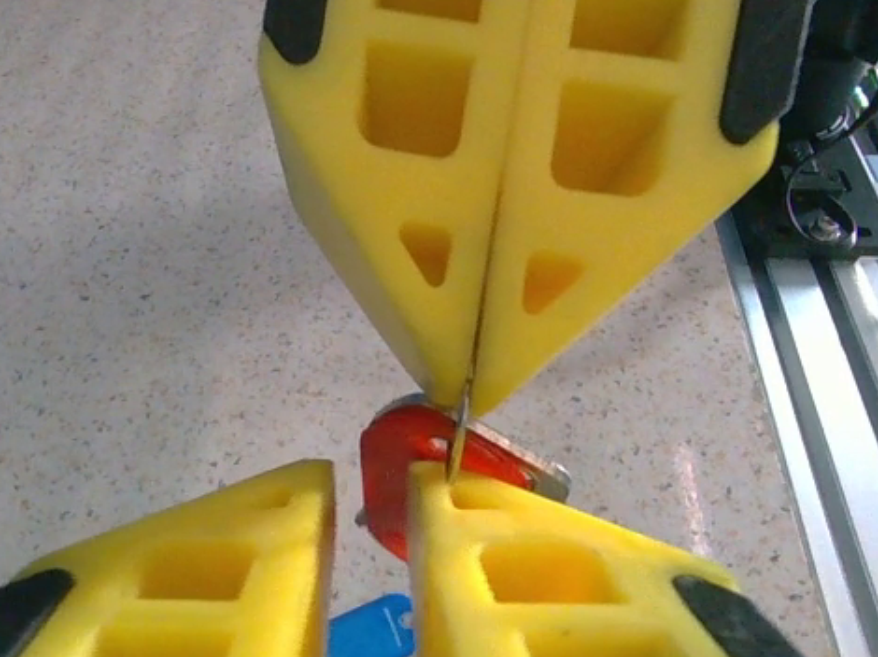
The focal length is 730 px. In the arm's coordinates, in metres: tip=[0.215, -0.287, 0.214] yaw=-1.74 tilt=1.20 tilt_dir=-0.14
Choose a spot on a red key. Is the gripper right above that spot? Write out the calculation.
Red key: pixel (415, 454)
Spot straight below the gripper: (370, 499)
Error right in the image ≈ 0.006 m
Error up in the image ≈ 0.002 m
Image right, in the arm's axes = (cos(yaw), sin(yaw)) = (cos(-1.74), sin(-1.74)) = (-0.168, -0.986)
Image up, in the arm's axes = (-sin(yaw), cos(yaw)) = (0.986, -0.168)
Move = error right × image right + error up × image up = 0.006 × (-0.168, -0.986) + 0.002 × (0.986, -0.168) = (0.001, -0.006) m
Target = tip + move = (0.215, -0.287) + (0.001, -0.006) = (0.216, -0.293) m
Distance to move = √(0.001² + (-0.006)²) = 0.006 m
Lined up (within 0.02 m)? 0.006 < 0.02, so yes
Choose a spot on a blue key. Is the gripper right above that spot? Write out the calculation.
Blue key: pixel (365, 646)
Spot straight below the gripper: (370, 499)
Error right in the image ≈ -0.017 m
Error up in the image ≈ 0.026 m, ignoring height (the point only appears below the landing spot because of the viewpoint)
Image right, in the arm's axes = (cos(yaw), sin(yaw)) = (cos(-1.74), sin(-1.74)) = (-0.168, -0.986)
Image up, in the arm's axes = (-sin(yaw), cos(yaw)) = (0.986, -0.168)
Move = error right × image right + error up × image up = -0.017 × (-0.168, -0.986) + 0.026 × (0.986, -0.168) = (0.028, 0.012) m
Target = tip + move = (0.215, -0.287) + (0.028, 0.012) = (0.243, -0.275) m
Distance to move = √(0.028² + 0.012²) = 0.030 m
Lined up (within 0.02 m)? 0.030 ≥ 0.02, so no
